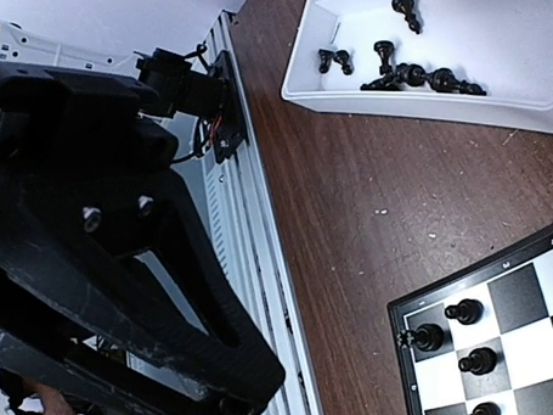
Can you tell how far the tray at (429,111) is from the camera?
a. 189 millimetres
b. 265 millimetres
b
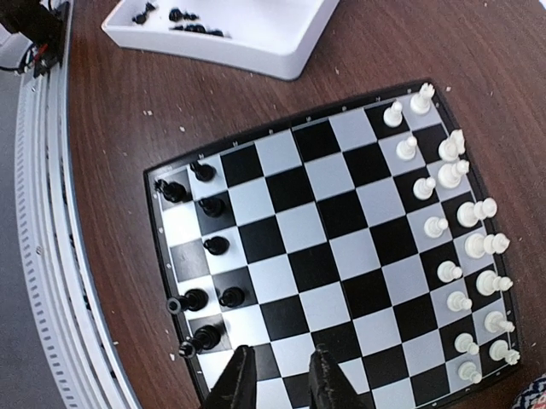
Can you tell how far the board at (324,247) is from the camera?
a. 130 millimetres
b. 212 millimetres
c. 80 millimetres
b
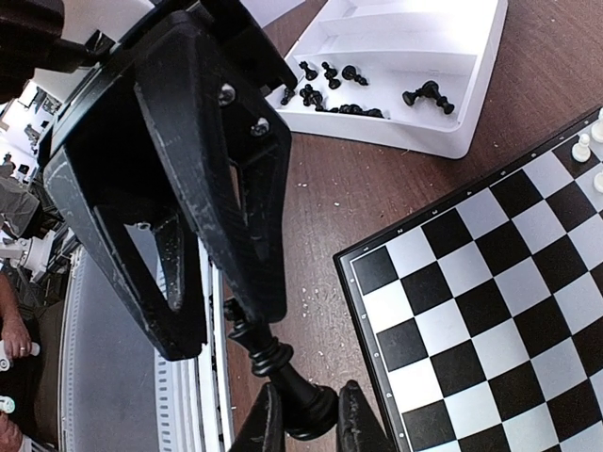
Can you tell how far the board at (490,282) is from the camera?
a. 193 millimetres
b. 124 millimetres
a
